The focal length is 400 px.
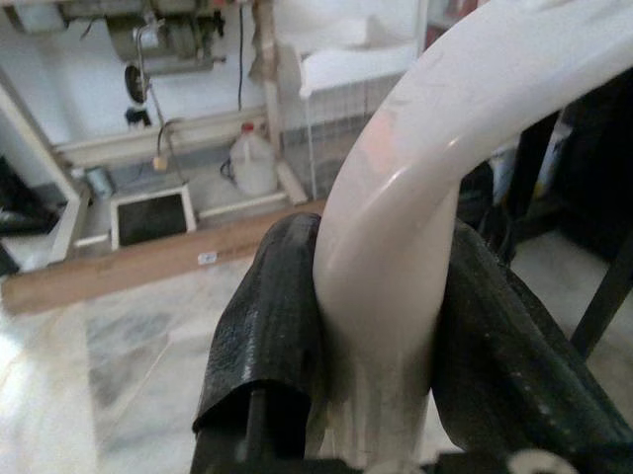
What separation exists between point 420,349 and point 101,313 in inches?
46.81

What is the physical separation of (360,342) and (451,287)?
1.7 cm

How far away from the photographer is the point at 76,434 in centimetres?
83.0

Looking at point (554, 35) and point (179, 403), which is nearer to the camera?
point (554, 35)

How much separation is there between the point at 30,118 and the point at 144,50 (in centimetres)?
38.4

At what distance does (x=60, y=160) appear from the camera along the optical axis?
1.30 m

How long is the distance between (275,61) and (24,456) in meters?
1.17

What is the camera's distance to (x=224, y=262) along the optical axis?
1.18 meters

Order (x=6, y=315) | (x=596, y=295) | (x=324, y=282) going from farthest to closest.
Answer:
(x=6, y=315) → (x=596, y=295) → (x=324, y=282)

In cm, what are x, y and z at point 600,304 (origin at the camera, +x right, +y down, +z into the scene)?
(53.1, 14.0, 74.8)

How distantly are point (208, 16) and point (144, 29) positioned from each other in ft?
0.59

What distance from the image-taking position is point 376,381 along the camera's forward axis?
69mm

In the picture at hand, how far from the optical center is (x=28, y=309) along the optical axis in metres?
1.07

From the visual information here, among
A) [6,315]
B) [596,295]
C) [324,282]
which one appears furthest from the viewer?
[6,315]

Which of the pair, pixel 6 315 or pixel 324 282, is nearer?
pixel 324 282

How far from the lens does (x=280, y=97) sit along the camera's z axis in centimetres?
133.0

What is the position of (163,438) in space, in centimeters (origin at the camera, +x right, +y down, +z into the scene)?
(-31.3, 42.7, 81.2)

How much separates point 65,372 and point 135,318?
0.19 meters

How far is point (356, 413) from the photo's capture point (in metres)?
0.07

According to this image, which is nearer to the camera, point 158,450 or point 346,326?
point 346,326

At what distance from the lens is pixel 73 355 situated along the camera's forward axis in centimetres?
97.5

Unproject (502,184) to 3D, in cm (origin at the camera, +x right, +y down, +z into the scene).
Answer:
(50.7, -12.5, 109.0)

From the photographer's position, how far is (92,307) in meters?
1.09
